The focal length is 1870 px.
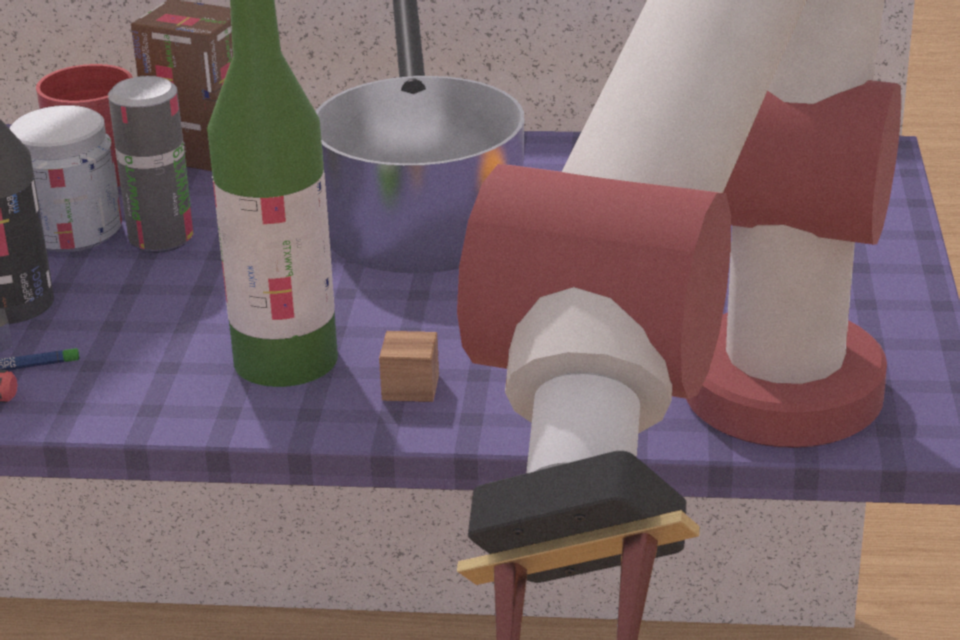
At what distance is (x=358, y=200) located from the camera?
1445 millimetres

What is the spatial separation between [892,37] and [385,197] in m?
0.61

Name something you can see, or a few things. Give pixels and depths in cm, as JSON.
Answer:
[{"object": "cube", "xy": [409, 366], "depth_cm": 129.1}, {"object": "pot", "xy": [412, 128], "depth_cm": 157.9}]

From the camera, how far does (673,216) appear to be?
897 mm

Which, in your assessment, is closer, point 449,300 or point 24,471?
point 24,471

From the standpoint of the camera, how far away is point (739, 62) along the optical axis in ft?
3.23

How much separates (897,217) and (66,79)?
0.72 m

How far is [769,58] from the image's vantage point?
100.5 centimetres

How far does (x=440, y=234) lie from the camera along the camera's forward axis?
144.8cm

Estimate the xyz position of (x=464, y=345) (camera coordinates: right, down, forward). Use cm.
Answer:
(-0.8, 1.3, 93.5)

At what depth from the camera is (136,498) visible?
214.6cm

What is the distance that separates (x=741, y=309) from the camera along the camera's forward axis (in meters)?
1.24

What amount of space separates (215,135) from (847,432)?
0.47 meters

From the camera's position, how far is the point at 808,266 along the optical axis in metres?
1.20

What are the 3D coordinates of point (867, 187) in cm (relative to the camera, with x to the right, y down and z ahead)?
(23.7, -8.1, 114.6)

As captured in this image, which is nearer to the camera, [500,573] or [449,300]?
[500,573]

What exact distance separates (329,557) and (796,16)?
1.26 meters

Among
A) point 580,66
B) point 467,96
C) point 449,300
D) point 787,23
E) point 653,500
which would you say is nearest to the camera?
point 653,500
